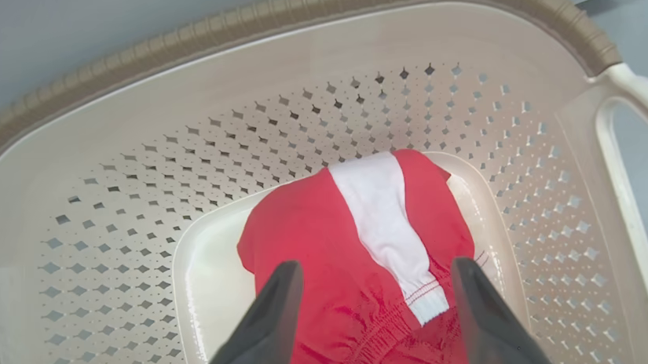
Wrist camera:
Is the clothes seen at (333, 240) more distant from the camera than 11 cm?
yes

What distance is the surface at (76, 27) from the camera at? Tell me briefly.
Somewhere near 17.1 cm.

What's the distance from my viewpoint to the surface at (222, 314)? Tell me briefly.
Roughly 24.6 cm from the viewpoint.

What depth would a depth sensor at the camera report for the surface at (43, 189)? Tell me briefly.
It's about 19.9 cm away.

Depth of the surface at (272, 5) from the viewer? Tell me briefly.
Roughly 16.1 cm.

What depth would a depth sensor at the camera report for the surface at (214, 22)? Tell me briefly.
Its depth is about 16.7 cm.

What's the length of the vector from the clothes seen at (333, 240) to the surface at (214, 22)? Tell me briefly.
Best guess: 10.2 cm.

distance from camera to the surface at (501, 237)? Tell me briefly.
Somewhere near 23.9 cm.

